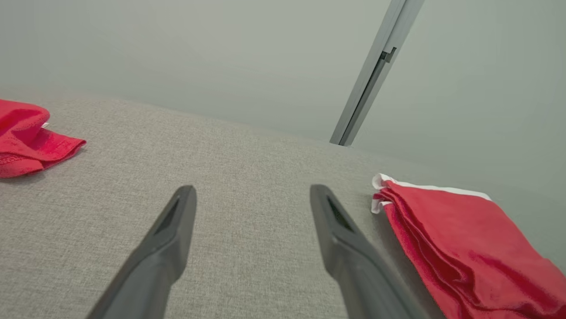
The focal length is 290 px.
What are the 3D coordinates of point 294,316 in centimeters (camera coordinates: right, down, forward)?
(0.8, 10.3, 18.3)

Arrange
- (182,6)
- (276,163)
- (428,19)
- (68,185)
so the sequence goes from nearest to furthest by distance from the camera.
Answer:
(68,185)
(276,163)
(182,6)
(428,19)

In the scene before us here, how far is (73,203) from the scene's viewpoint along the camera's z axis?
204mm

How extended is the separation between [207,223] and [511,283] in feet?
0.76

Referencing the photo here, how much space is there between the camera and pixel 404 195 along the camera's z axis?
0.925ft

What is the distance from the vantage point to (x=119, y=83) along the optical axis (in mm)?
648

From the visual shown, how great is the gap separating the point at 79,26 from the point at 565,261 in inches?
35.32

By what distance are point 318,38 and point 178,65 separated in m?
0.32

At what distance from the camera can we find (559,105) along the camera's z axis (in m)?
0.79

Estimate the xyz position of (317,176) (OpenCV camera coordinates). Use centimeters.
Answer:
(4.0, 2.0, 34.0)

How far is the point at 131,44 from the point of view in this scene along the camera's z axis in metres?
0.61

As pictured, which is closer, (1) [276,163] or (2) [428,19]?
(1) [276,163]

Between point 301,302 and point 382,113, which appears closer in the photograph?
point 301,302

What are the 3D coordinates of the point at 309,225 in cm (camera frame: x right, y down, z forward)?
(2.4, 5.9, 26.0)

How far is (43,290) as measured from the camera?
0.15 metres

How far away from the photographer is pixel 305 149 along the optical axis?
1.348ft

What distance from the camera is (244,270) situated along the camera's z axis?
7.89 inches

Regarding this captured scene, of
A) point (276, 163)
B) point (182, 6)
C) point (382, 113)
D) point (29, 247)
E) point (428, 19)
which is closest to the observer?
point (29, 247)

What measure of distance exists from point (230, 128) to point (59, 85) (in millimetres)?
513

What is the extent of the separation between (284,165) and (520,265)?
0.745 feet

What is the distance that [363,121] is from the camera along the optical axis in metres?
0.78

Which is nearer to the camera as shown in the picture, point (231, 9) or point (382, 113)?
point (231, 9)

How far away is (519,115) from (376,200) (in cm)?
75.5
